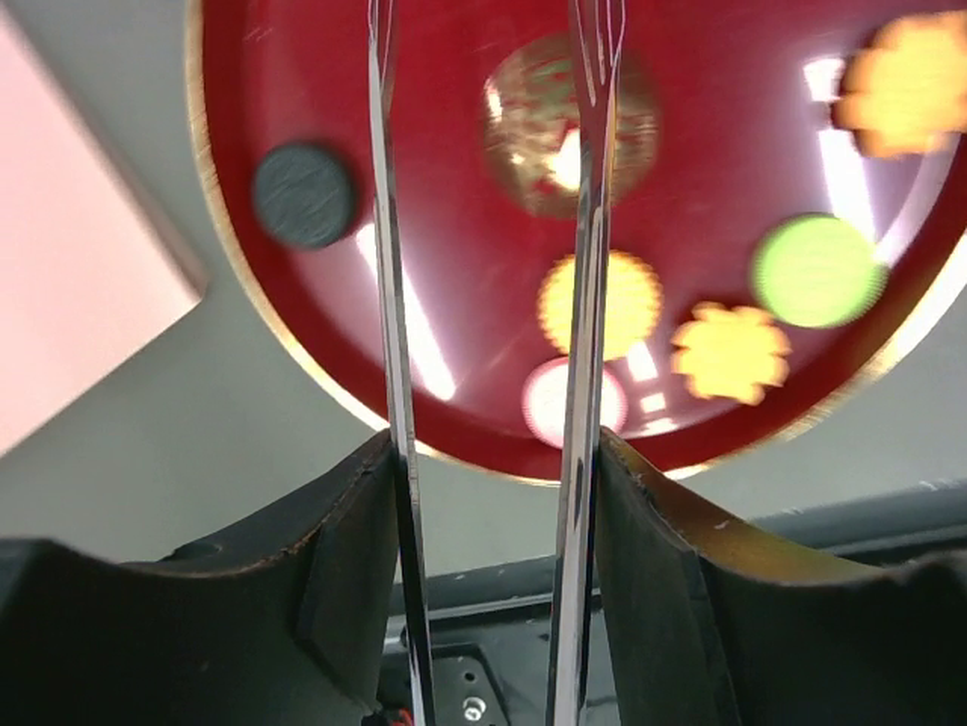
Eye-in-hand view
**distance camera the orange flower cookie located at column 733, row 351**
241 mm from the camera.

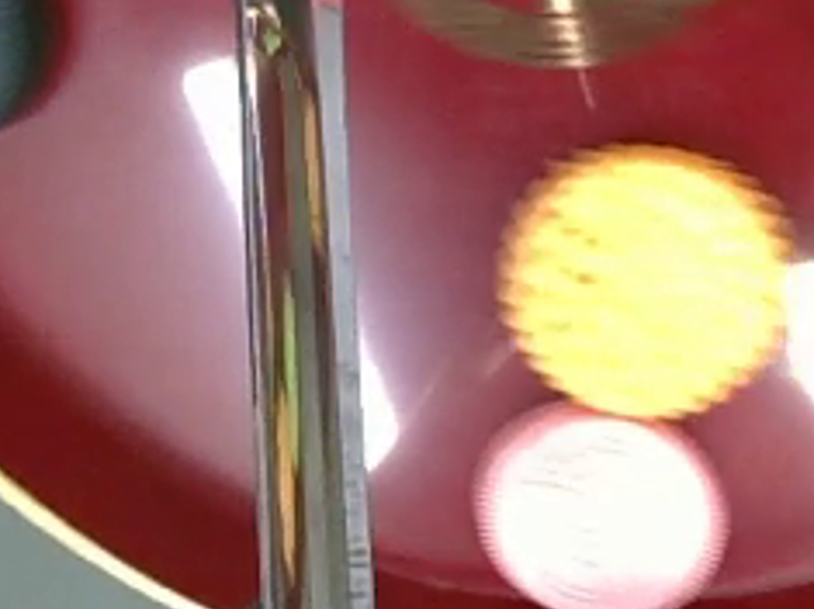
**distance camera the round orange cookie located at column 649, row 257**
231 mm from the camera.

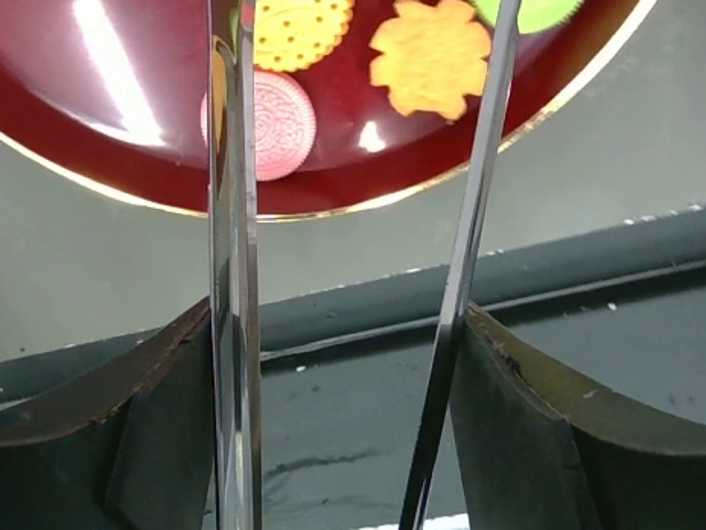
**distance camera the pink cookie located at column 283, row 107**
228 mm from the camera.

